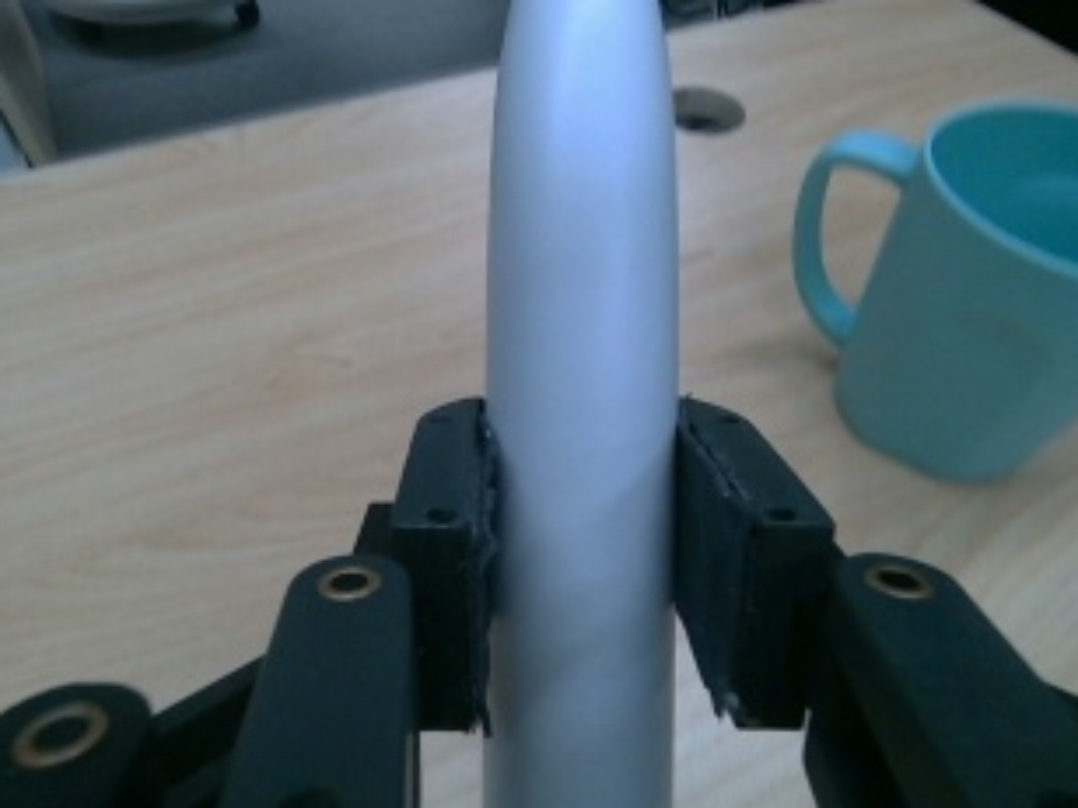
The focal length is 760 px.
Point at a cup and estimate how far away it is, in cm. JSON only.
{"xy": [1055, 288], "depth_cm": 19.3}
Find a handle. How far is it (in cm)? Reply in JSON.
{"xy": [866, 148], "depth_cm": 23.5}
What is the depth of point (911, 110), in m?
0.420
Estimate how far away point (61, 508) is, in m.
0.256
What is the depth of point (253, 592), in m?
0.239
